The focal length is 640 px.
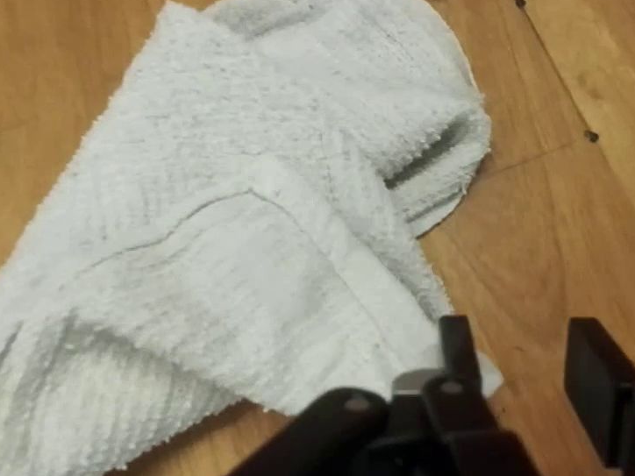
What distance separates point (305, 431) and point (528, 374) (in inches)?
5.62

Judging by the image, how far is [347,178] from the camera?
22.1 centimetres

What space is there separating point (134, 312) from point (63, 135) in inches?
4.30

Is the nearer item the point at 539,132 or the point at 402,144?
the point at 402,144

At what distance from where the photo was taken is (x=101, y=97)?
275 mm

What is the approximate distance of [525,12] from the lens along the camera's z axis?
271 millimetres

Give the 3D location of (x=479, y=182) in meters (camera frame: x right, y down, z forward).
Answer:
(0.064, -0.022, 0.251)

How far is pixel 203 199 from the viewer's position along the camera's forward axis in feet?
0.708

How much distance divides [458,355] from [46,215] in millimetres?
150

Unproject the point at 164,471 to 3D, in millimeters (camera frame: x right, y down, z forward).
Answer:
(-53, 82, 232)

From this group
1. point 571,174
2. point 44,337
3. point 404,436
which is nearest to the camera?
point 404,436

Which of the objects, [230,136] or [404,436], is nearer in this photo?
[404,436]

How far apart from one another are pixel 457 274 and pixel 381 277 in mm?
51

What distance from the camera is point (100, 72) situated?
27.9 centimetres

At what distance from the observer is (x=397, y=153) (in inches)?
9.11

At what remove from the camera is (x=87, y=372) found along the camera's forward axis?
0.200 meters

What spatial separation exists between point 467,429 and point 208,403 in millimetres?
124

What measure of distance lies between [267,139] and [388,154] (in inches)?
1.67

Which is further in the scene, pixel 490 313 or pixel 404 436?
pixel 490 313

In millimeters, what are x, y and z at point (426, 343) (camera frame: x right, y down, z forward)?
(34, 32, 194)

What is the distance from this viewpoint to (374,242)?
0.711 feet

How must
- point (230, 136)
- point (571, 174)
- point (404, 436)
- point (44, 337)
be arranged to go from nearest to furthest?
point (404, 436) → point (44, 337) → point (230, 136) → point (571, 174)

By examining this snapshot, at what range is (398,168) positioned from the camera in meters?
0.236
